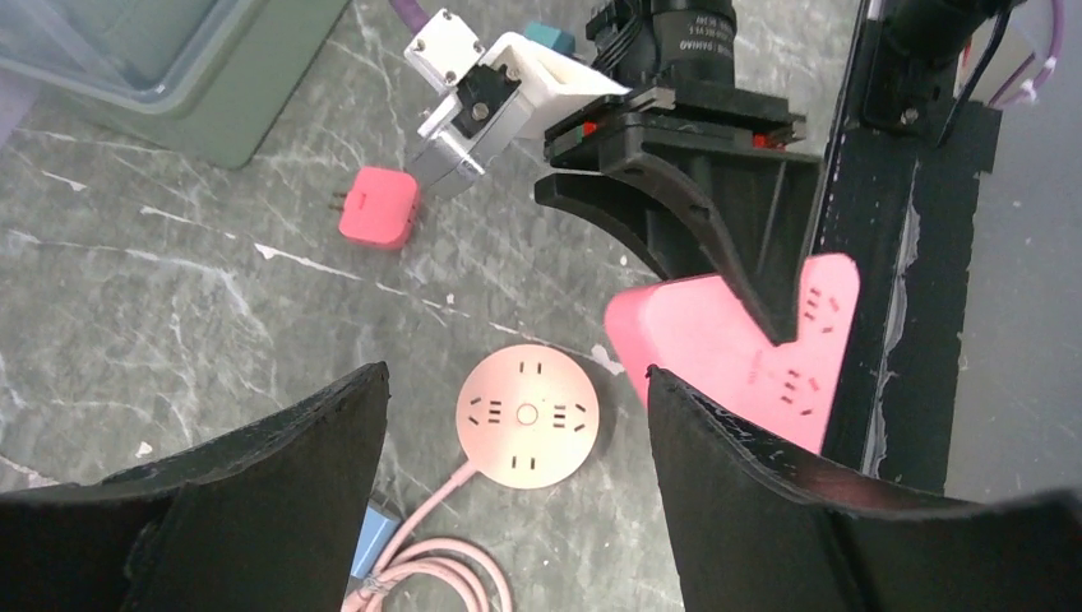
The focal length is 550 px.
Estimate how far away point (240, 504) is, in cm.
7.5
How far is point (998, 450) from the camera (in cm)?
39.1
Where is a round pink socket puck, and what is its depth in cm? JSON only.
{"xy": [527, 417], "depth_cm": 38.6}
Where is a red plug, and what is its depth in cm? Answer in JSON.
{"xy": [384, 194], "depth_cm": 45.5}
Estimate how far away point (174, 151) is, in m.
0.494
